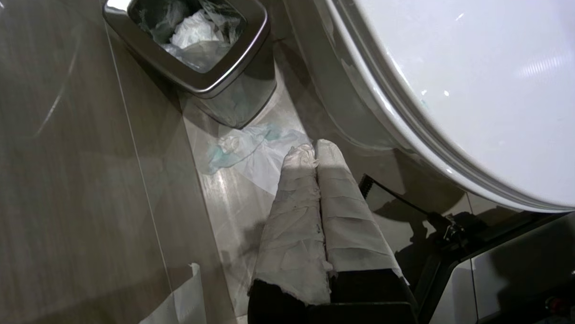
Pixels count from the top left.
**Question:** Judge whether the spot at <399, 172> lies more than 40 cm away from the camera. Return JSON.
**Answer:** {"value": true}

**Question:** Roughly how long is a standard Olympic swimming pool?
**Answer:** An Olympic swimming pool is 50 metres long.

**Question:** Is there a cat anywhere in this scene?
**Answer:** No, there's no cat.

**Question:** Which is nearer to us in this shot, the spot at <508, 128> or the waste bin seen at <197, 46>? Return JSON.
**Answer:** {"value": "spot at <508, 128>"}

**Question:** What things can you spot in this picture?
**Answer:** I can see an open-topped bin with a bag in it, a large glossy white fixture, crumpled thin material on the floor, and two pale wrapped gripper fingers.

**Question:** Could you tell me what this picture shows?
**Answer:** It's a downward view of a gripper with two pale, wrapped fingers reaching toward crumpled thin material on a floor, between a bin and a shiny white fixture.

